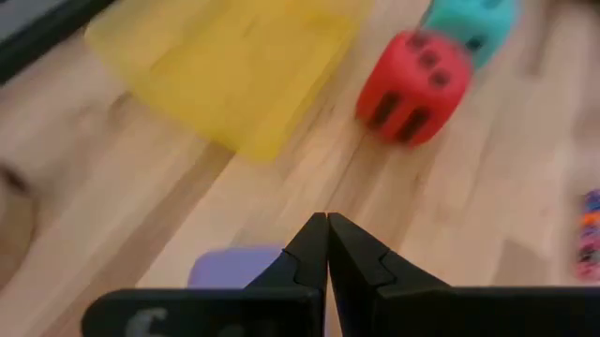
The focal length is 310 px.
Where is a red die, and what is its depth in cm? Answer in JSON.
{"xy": [417, 82], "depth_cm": 24.9}
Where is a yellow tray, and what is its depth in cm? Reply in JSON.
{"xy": [228, 62], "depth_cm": 33.4}
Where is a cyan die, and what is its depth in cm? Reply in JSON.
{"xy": [475, 21], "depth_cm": 30.0}
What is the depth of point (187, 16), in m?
0.353
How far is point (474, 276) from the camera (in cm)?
27.2
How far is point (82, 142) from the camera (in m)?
0.276
